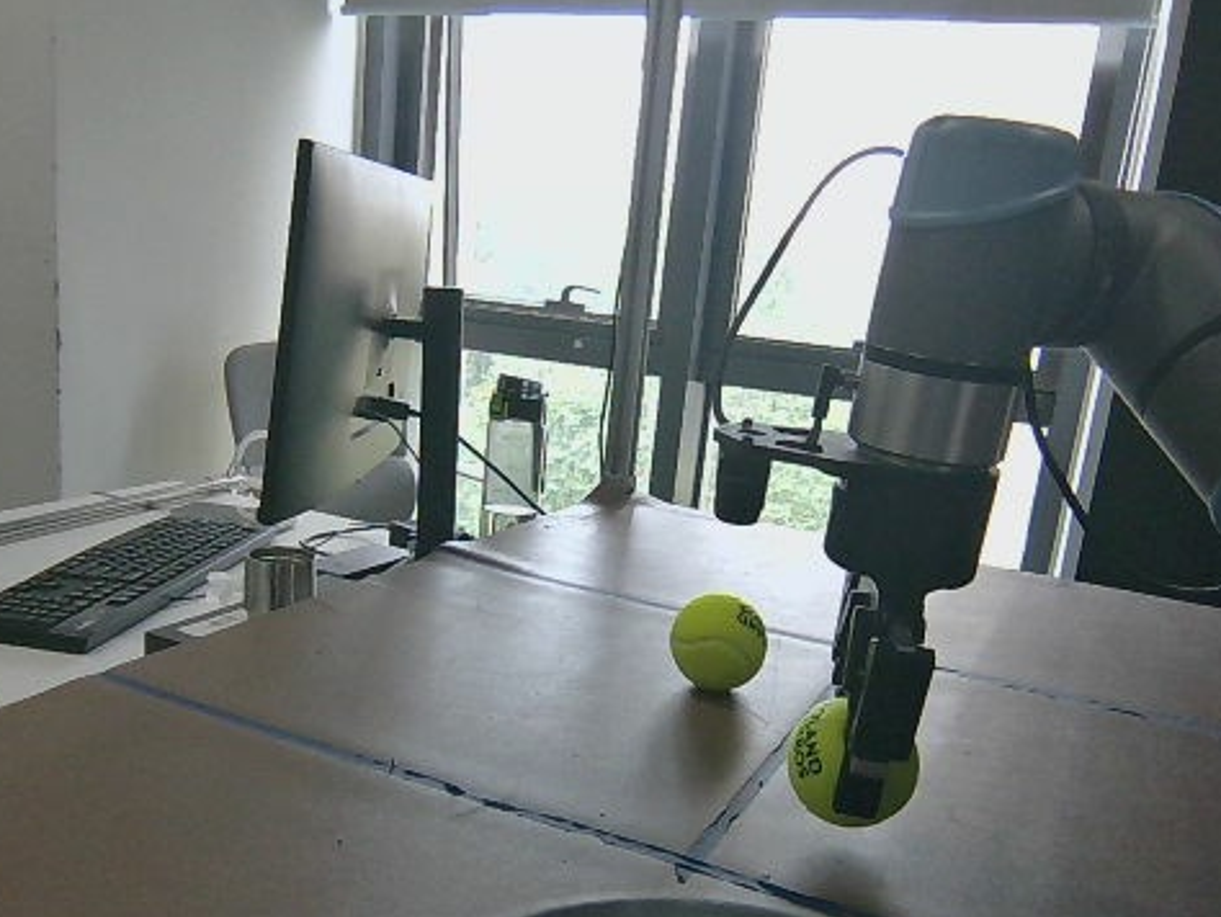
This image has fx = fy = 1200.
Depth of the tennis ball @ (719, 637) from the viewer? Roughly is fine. 80 centimetres.
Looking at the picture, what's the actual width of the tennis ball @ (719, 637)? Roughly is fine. 7 centimetres.
